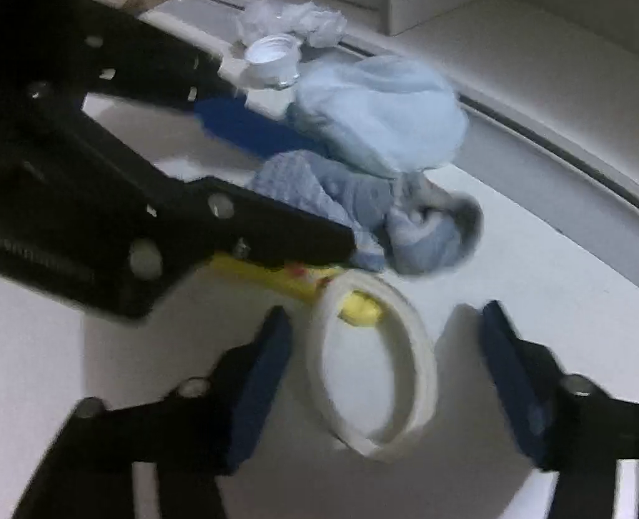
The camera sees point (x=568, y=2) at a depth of 21.4 centimeters.
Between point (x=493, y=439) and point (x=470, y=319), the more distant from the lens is point (x=470, y=319).
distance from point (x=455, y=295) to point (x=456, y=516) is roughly 7.9 centimeters
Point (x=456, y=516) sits 9.7 centimeters from the camera.
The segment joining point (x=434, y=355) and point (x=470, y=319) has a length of 1.9 centimeters.
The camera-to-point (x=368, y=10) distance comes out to 24.0 centimeters.
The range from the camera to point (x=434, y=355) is 12.3 centimeters.
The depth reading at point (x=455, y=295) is 13.4 centimeters.
